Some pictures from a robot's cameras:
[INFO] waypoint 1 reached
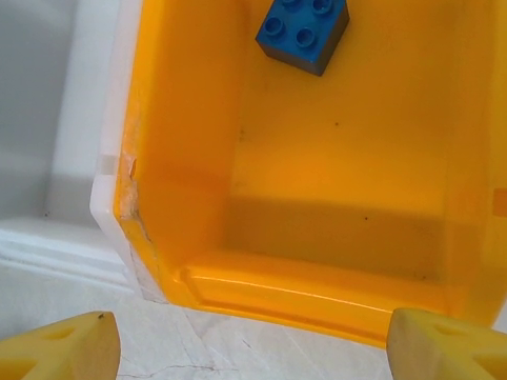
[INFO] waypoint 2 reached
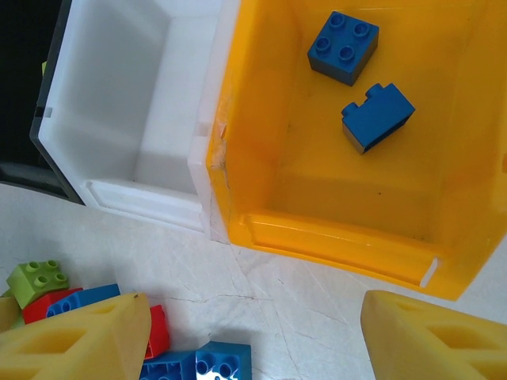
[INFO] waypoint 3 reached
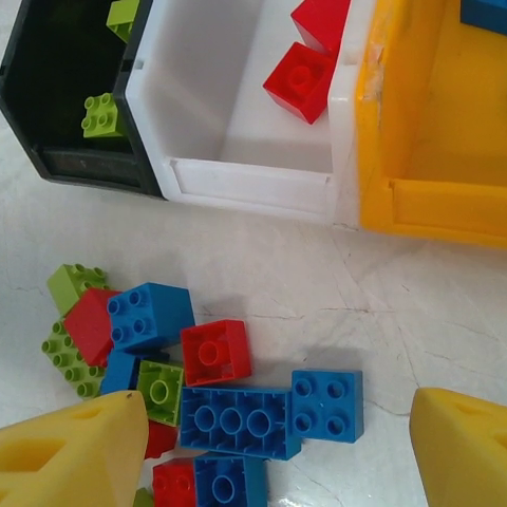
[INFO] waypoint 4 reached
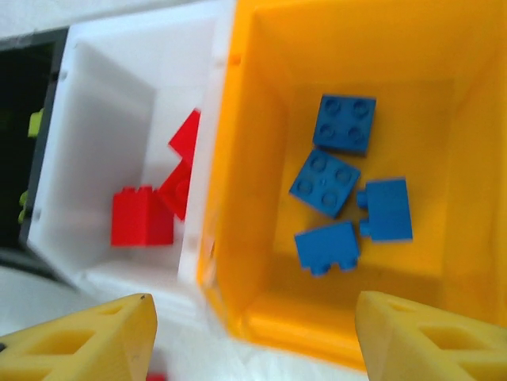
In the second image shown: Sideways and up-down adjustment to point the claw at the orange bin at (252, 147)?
The move is 1 millimetre to the left and 21 millimetres up.

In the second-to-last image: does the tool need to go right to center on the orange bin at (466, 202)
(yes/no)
Yes.

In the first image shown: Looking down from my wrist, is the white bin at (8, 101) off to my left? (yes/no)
Yes.

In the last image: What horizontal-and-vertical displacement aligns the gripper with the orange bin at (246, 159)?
Needs 4 millimetres to the left and 18 millimetres up to point at the orange bin at (246, 159).

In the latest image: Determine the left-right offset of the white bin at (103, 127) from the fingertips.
106 millimetres to the left.

